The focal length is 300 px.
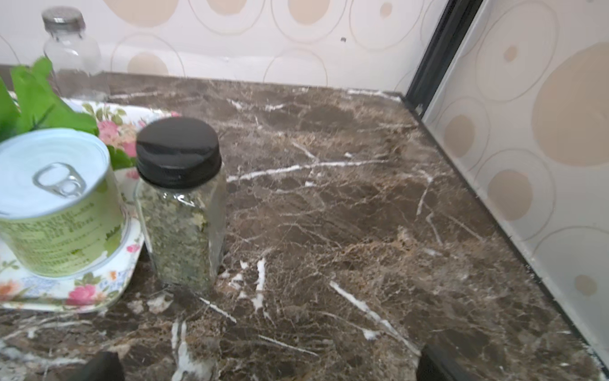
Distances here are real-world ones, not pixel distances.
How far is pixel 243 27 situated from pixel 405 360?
0.411m

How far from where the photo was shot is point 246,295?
0.209 m

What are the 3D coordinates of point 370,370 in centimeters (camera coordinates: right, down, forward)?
(4.0, 10.6, 19.5)

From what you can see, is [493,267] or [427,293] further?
[493,267]

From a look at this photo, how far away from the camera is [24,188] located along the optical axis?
0.508ft

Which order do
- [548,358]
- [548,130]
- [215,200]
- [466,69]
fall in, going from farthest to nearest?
[466,69] > [548,130] > [548,358] > [215,200]

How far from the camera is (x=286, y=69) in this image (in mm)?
465

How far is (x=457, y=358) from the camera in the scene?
0.701ft

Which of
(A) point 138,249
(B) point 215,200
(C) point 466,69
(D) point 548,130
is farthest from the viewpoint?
(C) point 466,69

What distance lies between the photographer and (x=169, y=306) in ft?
0.625

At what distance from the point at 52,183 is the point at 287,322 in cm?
16.8

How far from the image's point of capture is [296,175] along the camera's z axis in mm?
307

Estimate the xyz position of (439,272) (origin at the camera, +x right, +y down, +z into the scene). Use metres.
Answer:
(0.108, 0.062, 0.261)

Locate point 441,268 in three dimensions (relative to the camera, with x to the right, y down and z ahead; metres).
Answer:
(0.111, 0.060, 0.265)

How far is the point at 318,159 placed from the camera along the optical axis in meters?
0.333

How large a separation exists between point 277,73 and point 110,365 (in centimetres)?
44.0

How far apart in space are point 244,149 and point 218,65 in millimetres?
190

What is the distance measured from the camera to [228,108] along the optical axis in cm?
36.7

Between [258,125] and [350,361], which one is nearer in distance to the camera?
[350,361]

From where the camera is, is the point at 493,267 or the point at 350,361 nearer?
the point at 350,361

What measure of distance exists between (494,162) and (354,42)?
243mm

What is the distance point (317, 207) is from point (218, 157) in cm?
14.4

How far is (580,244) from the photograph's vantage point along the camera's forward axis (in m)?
0.318
